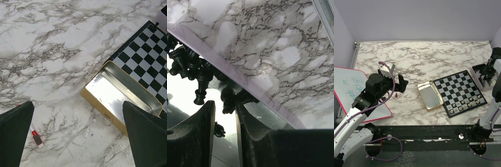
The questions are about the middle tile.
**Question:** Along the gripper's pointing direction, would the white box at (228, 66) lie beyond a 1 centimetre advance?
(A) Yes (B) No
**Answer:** A

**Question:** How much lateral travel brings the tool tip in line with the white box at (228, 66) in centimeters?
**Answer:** right by 0.3 centimetres

